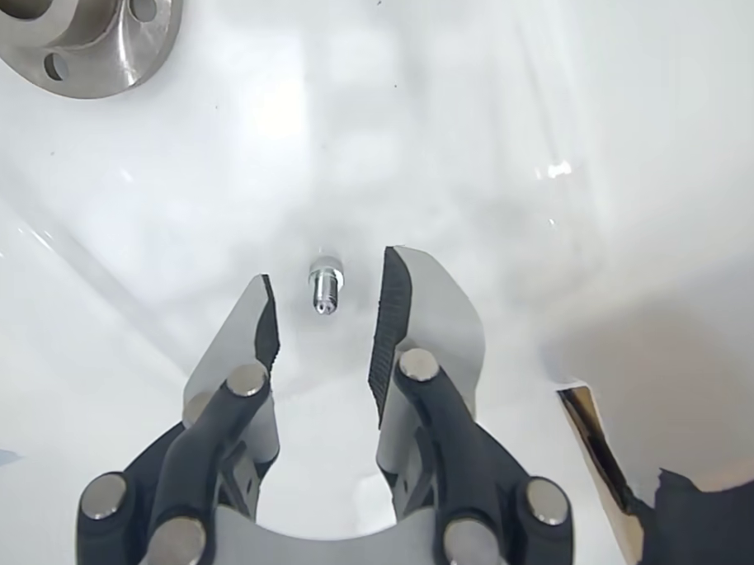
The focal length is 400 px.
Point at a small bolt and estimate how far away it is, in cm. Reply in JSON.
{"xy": [325, 291], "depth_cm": 14.2}
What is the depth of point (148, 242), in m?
0.146
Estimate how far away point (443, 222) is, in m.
0.141
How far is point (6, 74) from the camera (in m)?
0.117
